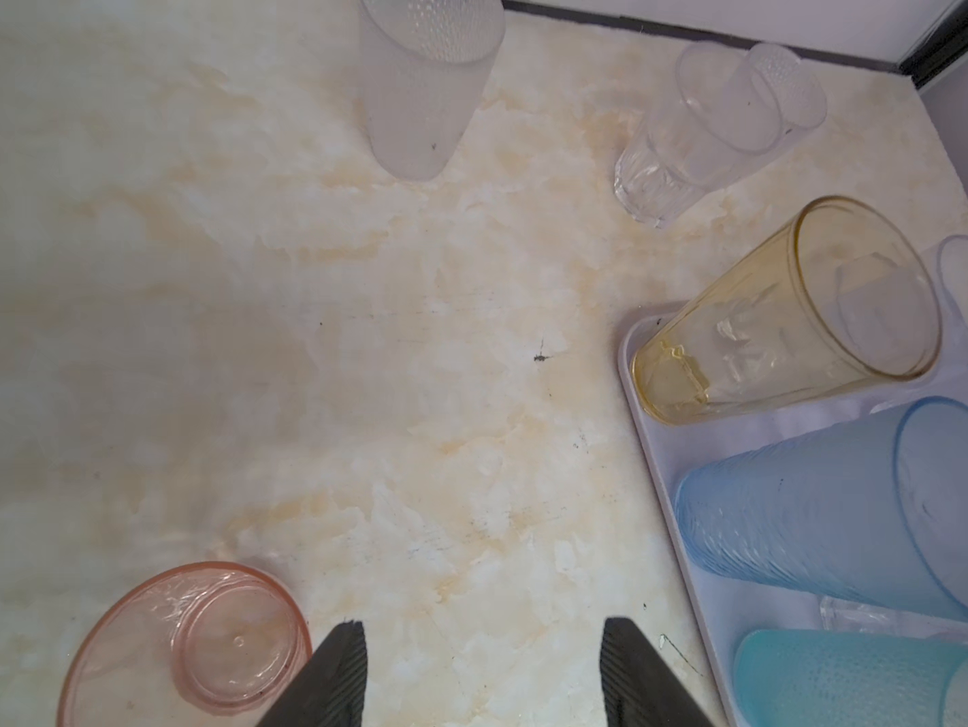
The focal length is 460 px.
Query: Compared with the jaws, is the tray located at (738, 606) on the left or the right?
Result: right
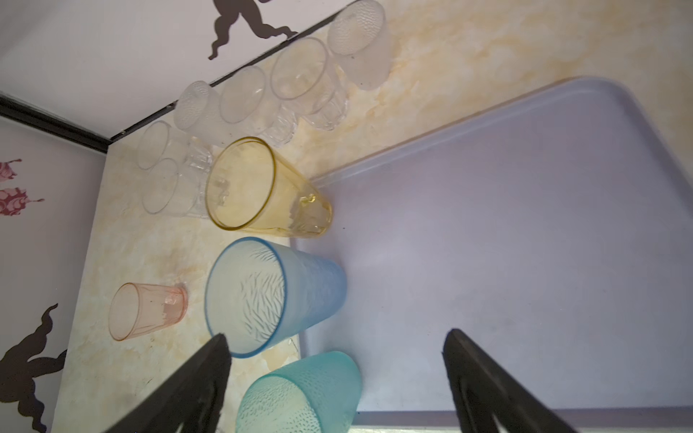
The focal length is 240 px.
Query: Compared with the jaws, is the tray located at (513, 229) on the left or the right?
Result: right
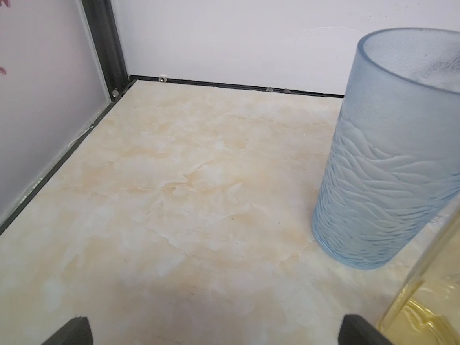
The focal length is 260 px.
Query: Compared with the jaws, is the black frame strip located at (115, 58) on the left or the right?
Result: left
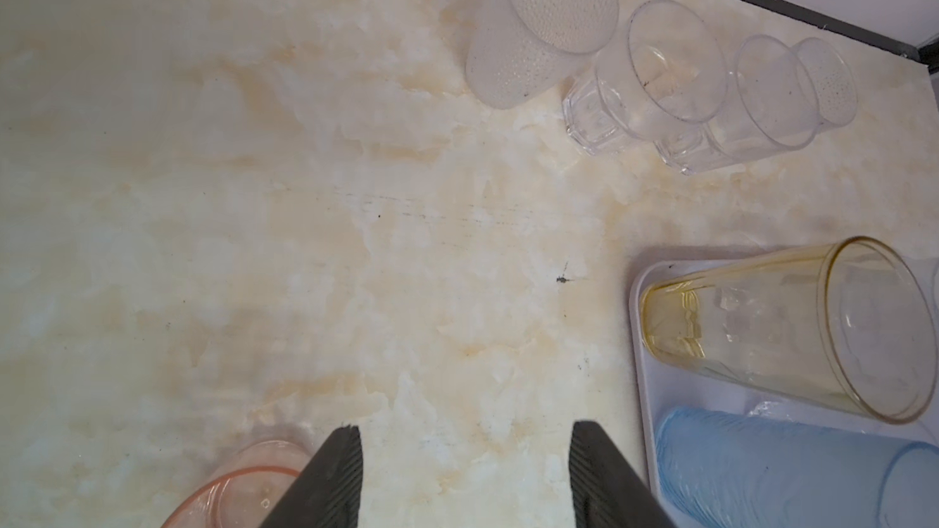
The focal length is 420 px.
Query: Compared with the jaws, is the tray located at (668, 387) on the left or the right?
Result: right
